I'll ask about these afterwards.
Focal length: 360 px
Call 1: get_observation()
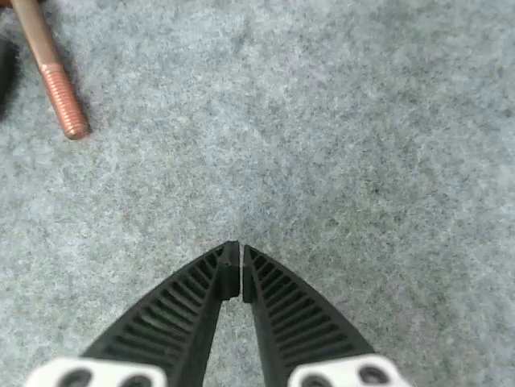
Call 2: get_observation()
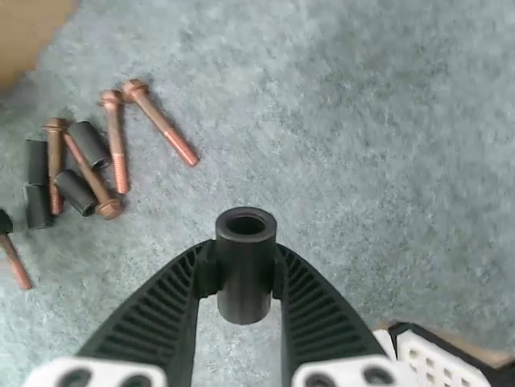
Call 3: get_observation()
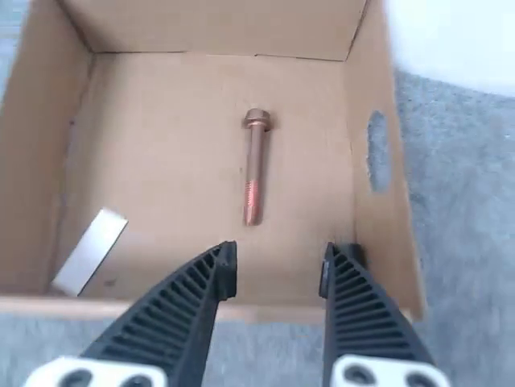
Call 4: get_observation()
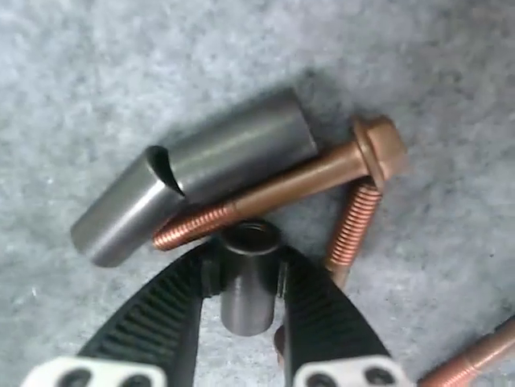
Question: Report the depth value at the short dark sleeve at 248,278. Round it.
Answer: It's 10 centimetres away.

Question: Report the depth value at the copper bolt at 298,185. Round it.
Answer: Close to 9 centimetres.

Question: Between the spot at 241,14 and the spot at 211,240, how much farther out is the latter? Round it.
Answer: Around 3 centimetres deeper.

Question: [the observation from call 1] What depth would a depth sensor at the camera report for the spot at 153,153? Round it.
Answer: Looks like 15 centimetres.

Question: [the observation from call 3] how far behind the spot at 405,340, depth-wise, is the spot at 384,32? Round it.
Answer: Roughly 11 centimetres.

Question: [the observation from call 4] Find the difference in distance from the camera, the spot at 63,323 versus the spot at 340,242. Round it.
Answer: Estimated 2 centimetres.

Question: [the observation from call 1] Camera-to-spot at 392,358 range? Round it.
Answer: Close to 13 centimetres.

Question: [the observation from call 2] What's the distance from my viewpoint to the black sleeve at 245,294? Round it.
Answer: 12 centimetres or so.

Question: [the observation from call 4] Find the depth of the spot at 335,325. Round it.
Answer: About 9 centimetres.

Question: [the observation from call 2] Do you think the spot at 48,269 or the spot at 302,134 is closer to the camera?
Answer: That's the spot at 302,134.

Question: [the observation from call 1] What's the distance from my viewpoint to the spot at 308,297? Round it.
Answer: The spot at 308,297 sits about 10 centimetres away.

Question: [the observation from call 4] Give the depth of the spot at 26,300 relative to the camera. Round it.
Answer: 12 centimetres.

